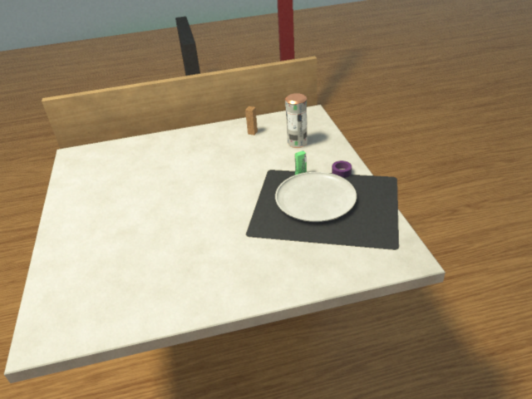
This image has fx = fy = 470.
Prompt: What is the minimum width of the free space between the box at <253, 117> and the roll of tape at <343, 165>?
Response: 27 cm

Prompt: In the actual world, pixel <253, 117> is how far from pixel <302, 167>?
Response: 24 cm

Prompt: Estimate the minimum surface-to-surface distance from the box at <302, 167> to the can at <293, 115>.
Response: 11 cm

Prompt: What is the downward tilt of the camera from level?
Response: 38°

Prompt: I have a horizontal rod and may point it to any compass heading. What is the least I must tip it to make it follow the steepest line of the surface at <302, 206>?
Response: 0°

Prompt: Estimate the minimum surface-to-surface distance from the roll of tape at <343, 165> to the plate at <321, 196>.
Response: 1 cm

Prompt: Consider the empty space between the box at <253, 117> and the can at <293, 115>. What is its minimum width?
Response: 10 cm

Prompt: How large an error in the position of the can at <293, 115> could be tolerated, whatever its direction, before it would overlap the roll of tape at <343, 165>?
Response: 13 cm

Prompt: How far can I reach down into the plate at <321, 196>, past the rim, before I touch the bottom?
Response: 1 cm

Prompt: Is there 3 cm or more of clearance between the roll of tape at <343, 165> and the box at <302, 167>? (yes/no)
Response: yes

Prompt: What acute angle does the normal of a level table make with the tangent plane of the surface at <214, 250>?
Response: 90°

